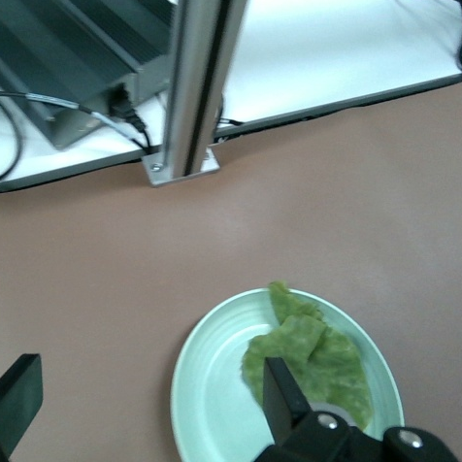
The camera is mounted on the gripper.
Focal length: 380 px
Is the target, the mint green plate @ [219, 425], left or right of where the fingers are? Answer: right
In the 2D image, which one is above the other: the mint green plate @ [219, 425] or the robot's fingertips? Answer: the robot's fingertips
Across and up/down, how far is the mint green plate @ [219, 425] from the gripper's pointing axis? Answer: 47 millimetres right and 116 millimetres down
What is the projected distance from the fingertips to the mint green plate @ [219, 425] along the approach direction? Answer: 147 millimetres
